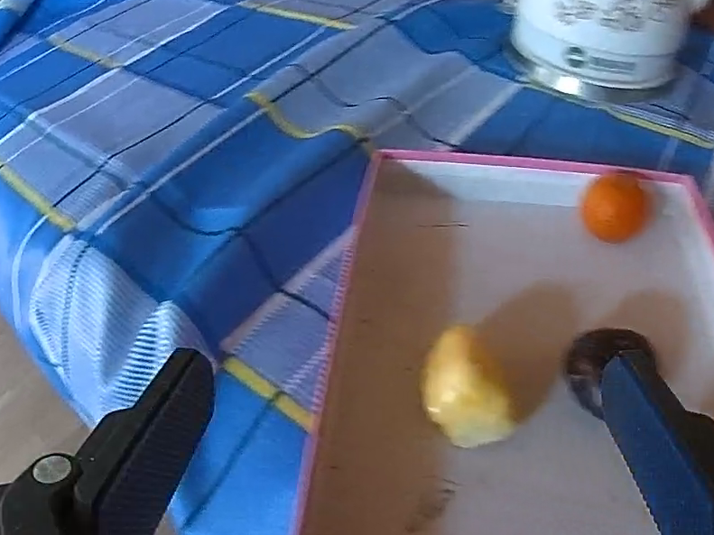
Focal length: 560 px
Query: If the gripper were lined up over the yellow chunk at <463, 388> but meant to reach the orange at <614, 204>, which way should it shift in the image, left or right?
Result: Right.
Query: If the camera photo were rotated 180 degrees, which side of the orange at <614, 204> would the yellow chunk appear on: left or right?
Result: Right.
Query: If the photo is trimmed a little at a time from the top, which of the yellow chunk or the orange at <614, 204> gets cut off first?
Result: The orange.
